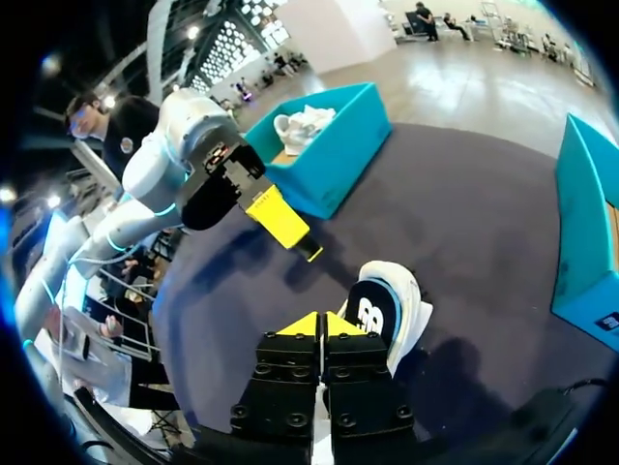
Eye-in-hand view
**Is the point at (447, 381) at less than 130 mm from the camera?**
No.

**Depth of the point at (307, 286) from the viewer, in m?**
In this image, the depth of the point at (307, 286) is roughly 0.333 m.

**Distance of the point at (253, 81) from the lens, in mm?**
The depth of the point at (253, 81) is 5132 mm.

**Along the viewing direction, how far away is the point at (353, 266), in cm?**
The estimated depth of the point at (353, 266) from the camera is 31.2 cm.

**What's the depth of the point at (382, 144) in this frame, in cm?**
The distance between the lens and the point at (382, 144) is 42.9 cm.

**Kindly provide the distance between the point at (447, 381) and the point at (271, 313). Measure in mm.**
Measured in 3D, the distance from the point at (447, 381) to the point at (271, 313) is 299 mm.

